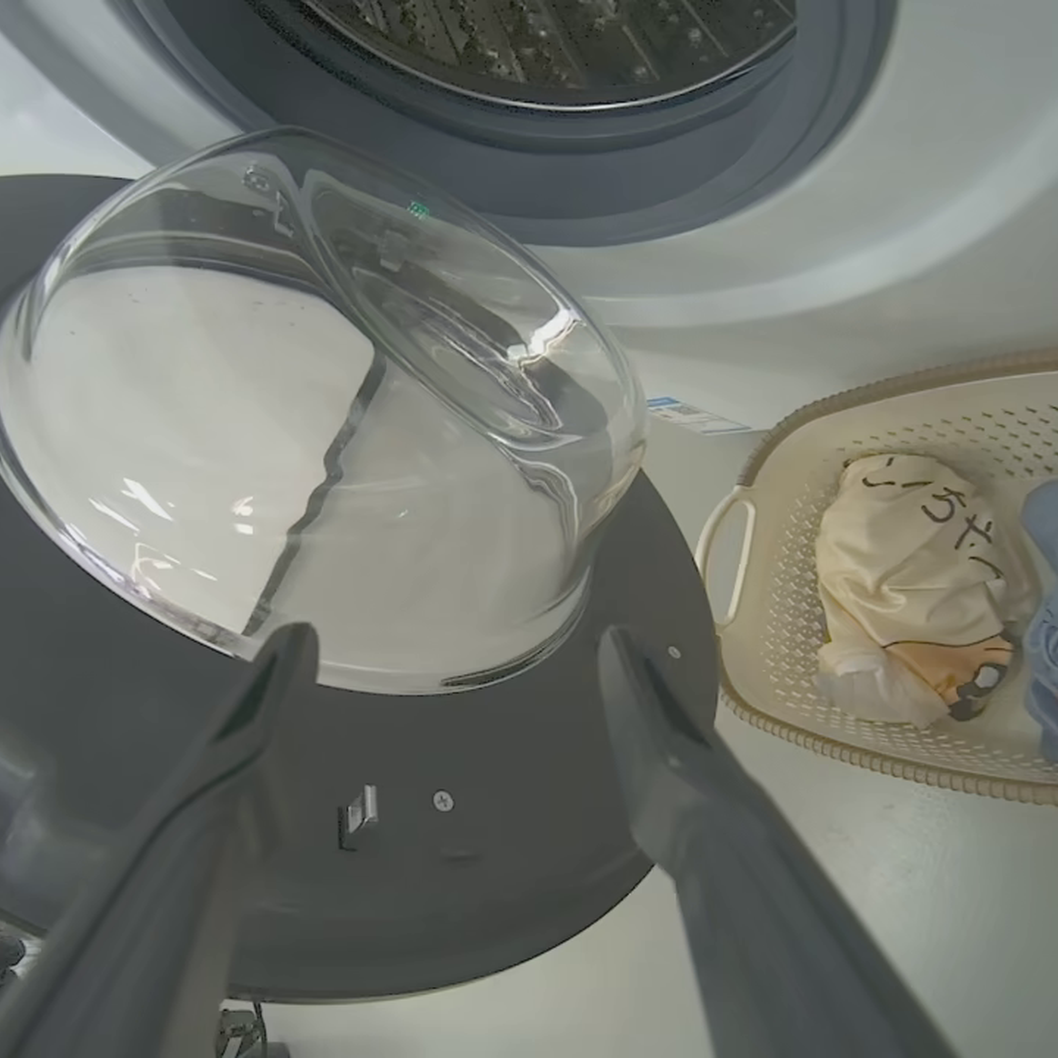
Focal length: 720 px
Question: What's the real length of the cream garment, longest dimension?
Answer: It comes to about 183 millimeters.

